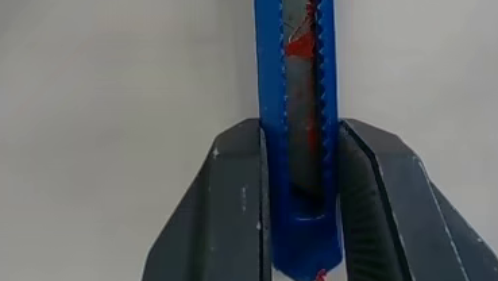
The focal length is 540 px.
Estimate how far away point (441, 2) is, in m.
0.115
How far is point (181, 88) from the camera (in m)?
0.106
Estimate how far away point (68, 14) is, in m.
0.108
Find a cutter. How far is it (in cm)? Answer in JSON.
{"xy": [294, 15], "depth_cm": 10.0}
